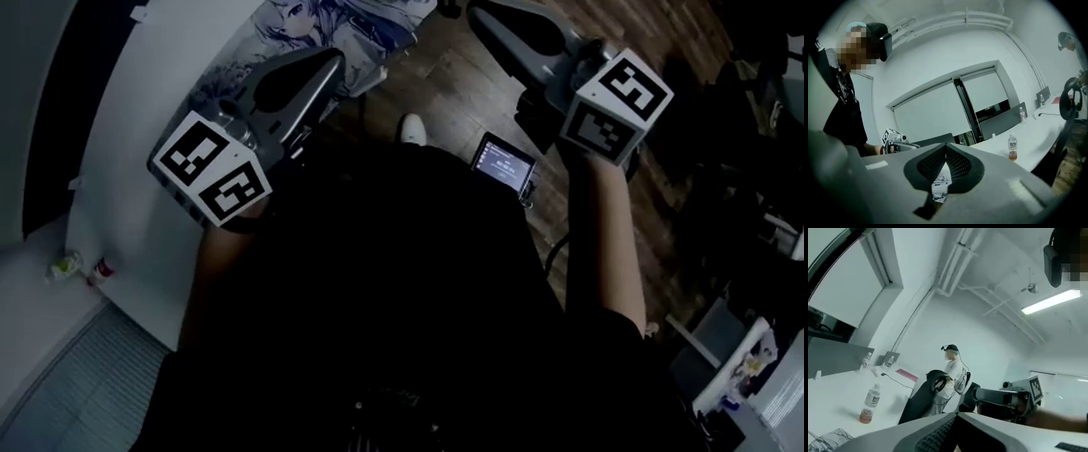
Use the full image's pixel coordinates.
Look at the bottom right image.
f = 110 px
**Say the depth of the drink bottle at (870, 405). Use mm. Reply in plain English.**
From the lens, the drink bottle at (870, 405) is about 408 millimeters away.

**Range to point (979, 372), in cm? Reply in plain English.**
In this image, the depth of point (979, 372) is roughly 287.2 centimeters.

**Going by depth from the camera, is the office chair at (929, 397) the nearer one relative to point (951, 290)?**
Yes.

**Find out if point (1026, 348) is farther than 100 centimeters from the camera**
Yes.

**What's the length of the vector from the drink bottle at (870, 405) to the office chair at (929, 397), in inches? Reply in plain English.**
The real-world distance between the drink bottle at (870, 405) and the office chair at (929, 397) is approximately 14.4 inches.

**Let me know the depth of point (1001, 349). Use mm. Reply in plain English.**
In this image, the depth of point (1001, 349) is roughly 3124 millimeters.

